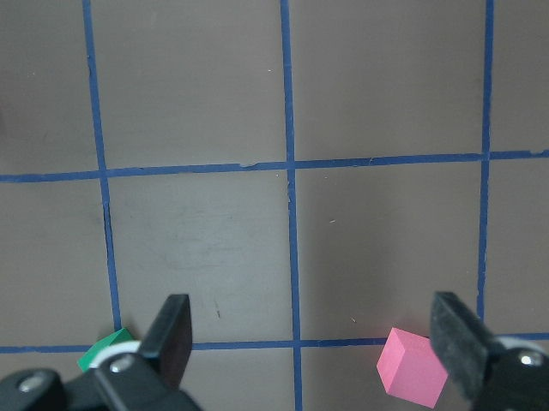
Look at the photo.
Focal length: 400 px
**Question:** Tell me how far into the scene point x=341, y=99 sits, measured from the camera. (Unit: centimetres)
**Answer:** 48.5 cm

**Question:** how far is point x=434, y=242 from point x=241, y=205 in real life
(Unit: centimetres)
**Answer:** 24.8 cm

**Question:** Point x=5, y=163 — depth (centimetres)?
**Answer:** 50.7 cm

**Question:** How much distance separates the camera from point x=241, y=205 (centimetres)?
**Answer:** 50.6 cm

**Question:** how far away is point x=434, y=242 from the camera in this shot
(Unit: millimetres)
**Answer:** 505 mm

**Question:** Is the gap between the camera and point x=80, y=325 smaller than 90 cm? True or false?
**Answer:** true

